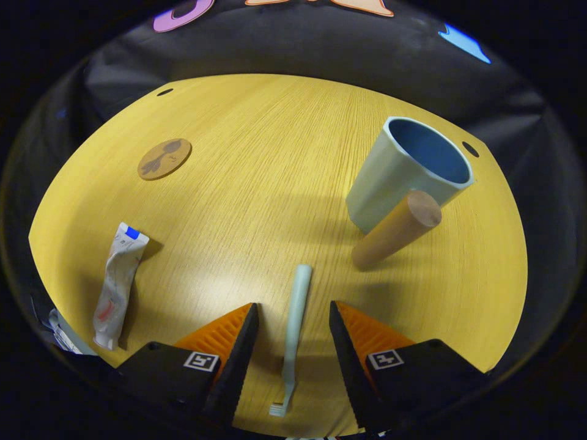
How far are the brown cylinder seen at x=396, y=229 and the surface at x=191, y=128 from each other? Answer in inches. About 12.5 in
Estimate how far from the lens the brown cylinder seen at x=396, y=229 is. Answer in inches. About 3.6 in
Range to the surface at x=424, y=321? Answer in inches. About 5.3 in
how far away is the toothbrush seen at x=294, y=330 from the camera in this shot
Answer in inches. About 5.1 in
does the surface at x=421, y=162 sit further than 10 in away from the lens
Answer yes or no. No
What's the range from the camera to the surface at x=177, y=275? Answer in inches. About 5.7 in
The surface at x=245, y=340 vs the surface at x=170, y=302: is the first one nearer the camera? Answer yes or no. Yes
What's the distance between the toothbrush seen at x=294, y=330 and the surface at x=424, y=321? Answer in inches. About 5.1 in
